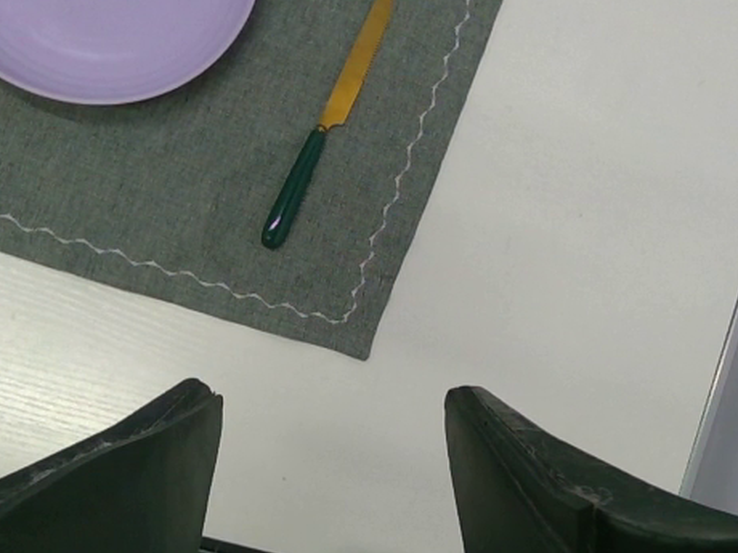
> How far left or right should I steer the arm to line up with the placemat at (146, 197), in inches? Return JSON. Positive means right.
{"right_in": -4.7}
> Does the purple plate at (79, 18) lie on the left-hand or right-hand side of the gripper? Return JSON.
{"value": "left"}
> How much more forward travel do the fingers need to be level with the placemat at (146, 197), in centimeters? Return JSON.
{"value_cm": 22.7}
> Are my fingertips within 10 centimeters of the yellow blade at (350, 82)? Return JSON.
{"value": false}
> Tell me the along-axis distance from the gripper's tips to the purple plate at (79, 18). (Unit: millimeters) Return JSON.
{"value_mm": 298}
